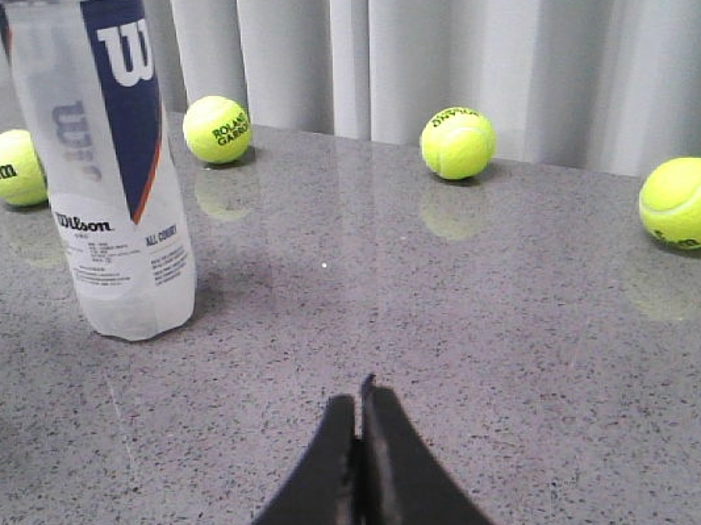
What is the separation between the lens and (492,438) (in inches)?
13.07

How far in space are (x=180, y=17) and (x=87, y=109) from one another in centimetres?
49.6

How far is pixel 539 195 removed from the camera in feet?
1.921

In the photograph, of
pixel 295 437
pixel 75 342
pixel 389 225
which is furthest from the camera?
pixel 389 225

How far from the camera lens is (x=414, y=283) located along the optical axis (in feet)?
1.517

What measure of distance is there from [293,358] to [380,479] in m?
0.313

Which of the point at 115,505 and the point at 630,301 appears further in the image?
the point at 630,301

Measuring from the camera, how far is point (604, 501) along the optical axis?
11.68 inches

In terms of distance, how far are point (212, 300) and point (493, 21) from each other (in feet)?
1.246

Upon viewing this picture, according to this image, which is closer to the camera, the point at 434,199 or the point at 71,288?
the point at 71,288

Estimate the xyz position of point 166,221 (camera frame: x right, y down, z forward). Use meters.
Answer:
(-0.109, -0.024, 0.383)

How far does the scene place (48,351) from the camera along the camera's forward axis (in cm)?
40.9

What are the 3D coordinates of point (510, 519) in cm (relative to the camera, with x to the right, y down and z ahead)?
(7.1, 11.4, 29.0)

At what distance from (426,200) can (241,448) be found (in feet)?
1.050

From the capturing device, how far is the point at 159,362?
39.5 cm

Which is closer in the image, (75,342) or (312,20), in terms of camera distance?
(75,342)

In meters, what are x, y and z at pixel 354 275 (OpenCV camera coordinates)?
(0.003, 0.010, 0.476)

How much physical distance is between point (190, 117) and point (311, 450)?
60.3 cm

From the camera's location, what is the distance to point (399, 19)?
642 mm

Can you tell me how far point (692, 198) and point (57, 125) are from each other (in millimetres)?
410

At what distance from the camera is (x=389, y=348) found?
1.312ft

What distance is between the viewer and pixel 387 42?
659mm

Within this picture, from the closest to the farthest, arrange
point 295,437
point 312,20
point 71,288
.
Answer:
point 295,437, point 71,288, point 312,20
